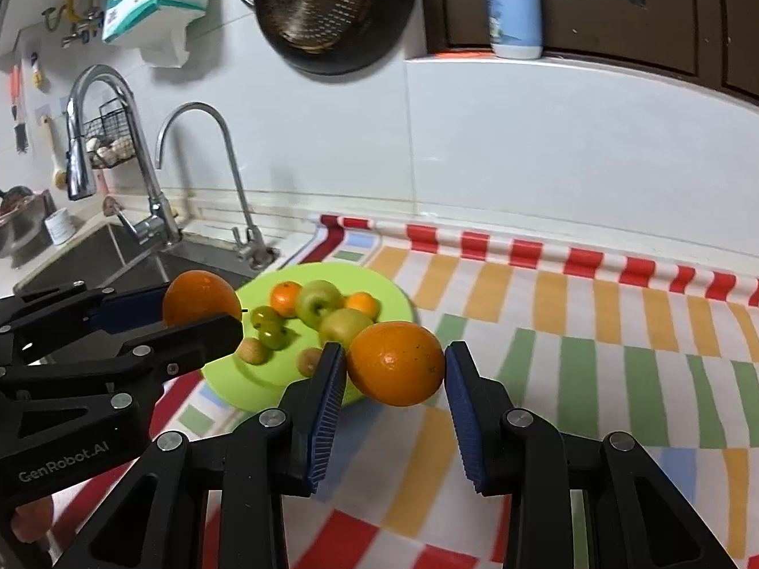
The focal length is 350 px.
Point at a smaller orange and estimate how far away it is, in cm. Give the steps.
Position in the image: (282, 298)
Opposite edges: (280, 315), (287, 281)
Size in the image = √((287 − 280)² + (315 − 281)²) = 35 px
Actual size ≈ 3.7 cm
Depth = focal length × actual size ÷ size in the image = 350 × 3.7 ÷ 35 = 37.0 cm
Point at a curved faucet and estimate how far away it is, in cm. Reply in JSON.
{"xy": [254, 249], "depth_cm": 49.2}
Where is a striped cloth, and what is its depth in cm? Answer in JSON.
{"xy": [537, 308], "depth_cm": 36.0}
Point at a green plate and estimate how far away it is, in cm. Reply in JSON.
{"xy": [251, 388], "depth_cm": 28.0}
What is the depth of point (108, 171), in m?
0.820
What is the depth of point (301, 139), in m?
0.487
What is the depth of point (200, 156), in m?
0.594
